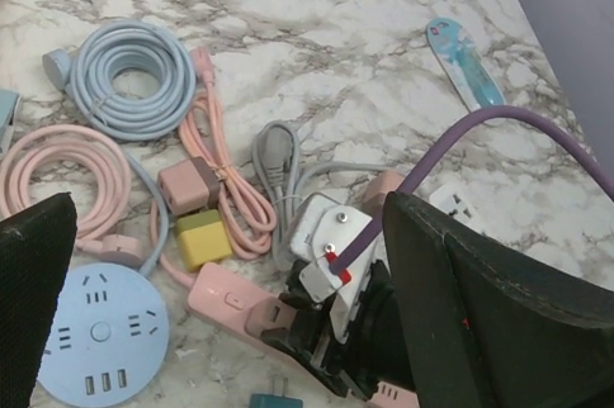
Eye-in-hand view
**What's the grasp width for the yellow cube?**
1.7 in

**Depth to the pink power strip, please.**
18.5 in

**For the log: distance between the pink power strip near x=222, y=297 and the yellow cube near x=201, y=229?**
2.4 in

